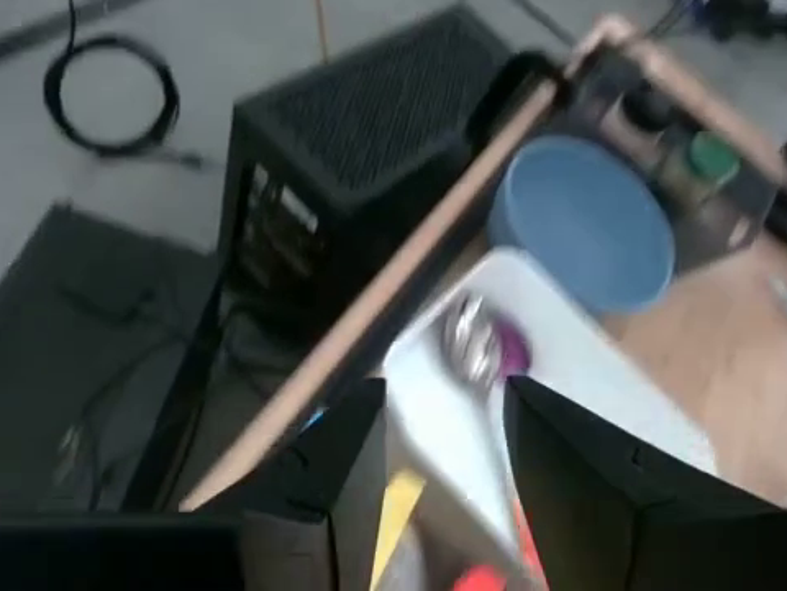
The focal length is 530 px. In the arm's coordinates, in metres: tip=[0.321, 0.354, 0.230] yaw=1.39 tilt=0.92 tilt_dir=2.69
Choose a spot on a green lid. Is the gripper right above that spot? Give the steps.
Green lid: pixel (710, 155)
Spot straight below the gripper: (276, 528)
Error right in the image ≈ 0.298 m
Error up in the image ≈ 0.277 m
Image right, in the arm's axes = (cos(yaw), sin(yaw)) = (cos(1.39), sin(1.39)) = (0.180, 0.984)
Image up, in the arm's axes = (-sin(yaw), cos(yaw)) = (-0.984, 0.180)
Move = error right × image right + error up × image up = 0.298 × (0.180, 0.984) + 0.277 × (-0.984, 0.180) = (-0.219, 0.343) m
Goal = tip + move = (0.321, 0.354) + (-0.219, 0.343) = (0.102, 0.697) m
Distance to move = √((-0.219)² + 0.343²) = 0.407 m
Lined up (within 0.02 m)? 0.407 ≥ 0.02, so no
